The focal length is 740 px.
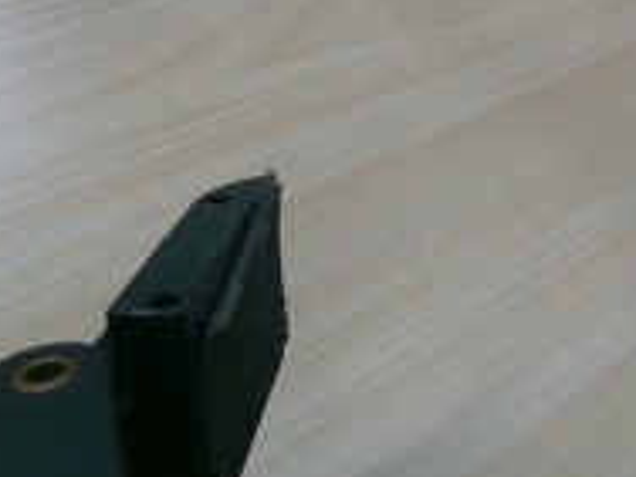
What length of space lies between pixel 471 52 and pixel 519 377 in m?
0.12

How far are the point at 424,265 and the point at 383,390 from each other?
0.113ft

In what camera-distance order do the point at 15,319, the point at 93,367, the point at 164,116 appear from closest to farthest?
1. the point at 93,367
2. the point at 15,319
3. the point at 164,116

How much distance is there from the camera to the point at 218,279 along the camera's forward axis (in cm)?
8.1

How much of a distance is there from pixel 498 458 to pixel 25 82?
161 millimetres

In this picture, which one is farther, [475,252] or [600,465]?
[475,252]

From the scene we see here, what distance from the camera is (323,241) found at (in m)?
0.18

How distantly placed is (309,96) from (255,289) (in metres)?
0.13

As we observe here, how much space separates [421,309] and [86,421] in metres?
0.11

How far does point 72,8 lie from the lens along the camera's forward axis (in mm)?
238

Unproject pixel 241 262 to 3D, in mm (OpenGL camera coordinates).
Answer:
(-8, -3, -87)

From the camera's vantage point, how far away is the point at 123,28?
23.2 cm

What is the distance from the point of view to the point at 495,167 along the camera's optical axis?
19.8 cm

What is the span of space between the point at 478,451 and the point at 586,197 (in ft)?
0.26

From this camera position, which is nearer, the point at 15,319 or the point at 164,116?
the point at 15,319

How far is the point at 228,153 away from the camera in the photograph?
199 mm

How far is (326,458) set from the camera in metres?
0.15

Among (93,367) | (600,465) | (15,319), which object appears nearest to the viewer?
(93,367)

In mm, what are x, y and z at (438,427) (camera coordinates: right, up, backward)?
(25, -38, -150)

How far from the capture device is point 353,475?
14.4 cm

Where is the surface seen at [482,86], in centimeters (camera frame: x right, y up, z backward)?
(5.1, 4.7, -22.1)

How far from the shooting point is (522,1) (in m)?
0.25

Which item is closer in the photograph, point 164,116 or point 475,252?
point 475,252
